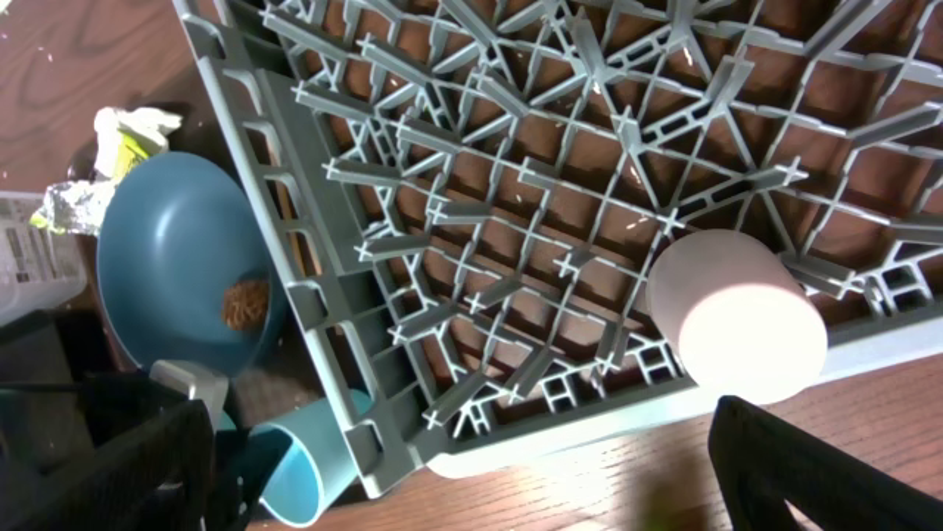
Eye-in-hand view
Query: hmm, the light blue cup at <292, 502>... left of my hand or right?
Result: left
Query: How far vertically does the light blue cup at <292, 502> sit from the gripper's forward line, in the gripper's own frame?
Result: 0.223 meters down
Query: How deep is the light blue cup at <292, 502> relative to the fingertips, in the gripper's pointing direction?
Result: 0.164 meters
